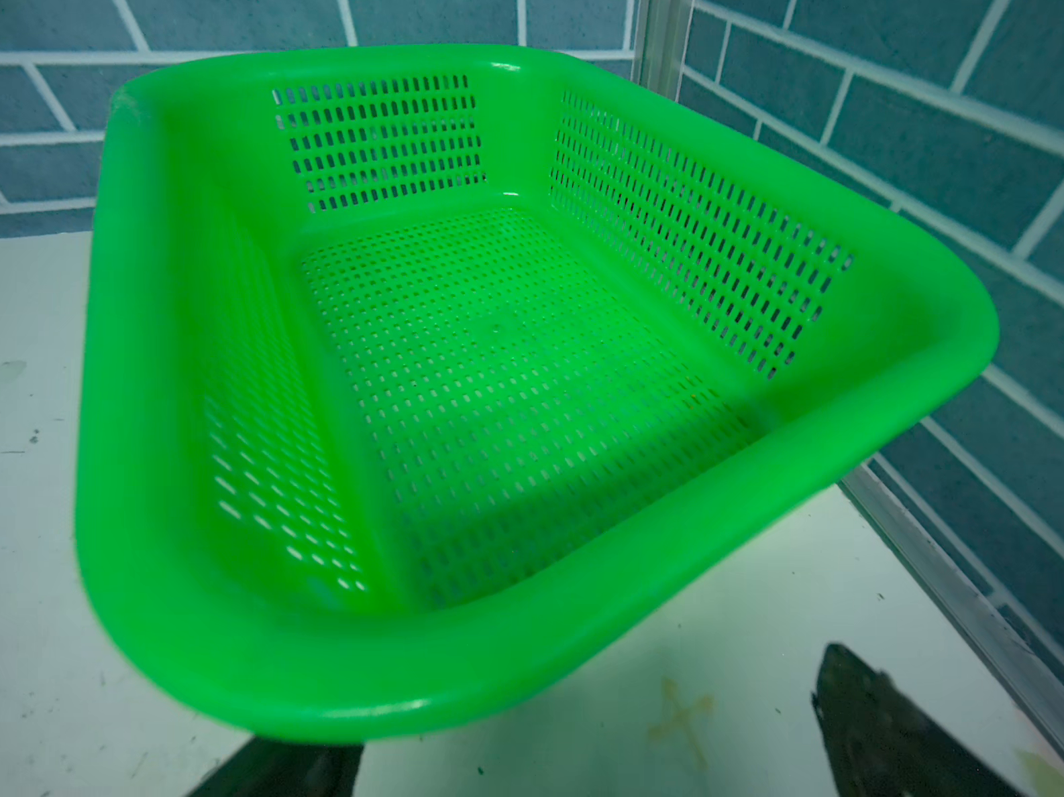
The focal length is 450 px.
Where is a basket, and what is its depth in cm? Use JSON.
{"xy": [496, 334], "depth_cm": 26.0}
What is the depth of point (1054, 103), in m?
0.185
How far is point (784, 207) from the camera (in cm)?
20.3
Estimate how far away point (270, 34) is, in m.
0.306
